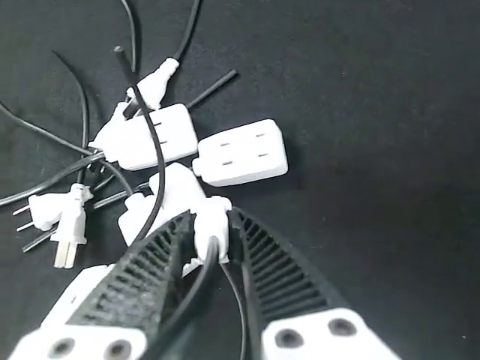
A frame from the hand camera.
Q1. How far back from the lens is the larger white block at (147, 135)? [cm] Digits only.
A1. 20.5

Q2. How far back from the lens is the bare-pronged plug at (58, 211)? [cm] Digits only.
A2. 22.6

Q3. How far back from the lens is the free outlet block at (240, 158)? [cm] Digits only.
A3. 19.1

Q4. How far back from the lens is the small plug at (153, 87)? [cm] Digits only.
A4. 23.1

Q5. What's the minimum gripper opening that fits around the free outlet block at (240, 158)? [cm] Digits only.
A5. 3.2

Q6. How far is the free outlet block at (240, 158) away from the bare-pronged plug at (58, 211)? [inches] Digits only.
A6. 5.1

